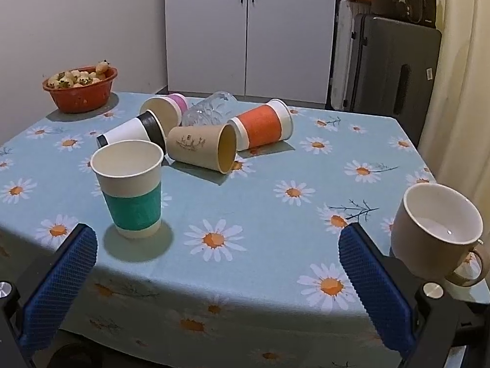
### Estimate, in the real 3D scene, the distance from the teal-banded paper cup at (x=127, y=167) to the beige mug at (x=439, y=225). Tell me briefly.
~37 cm

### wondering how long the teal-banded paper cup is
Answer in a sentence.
It comes to about 11 cm.

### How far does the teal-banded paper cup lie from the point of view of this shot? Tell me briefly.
Somewhere near 32 cm.

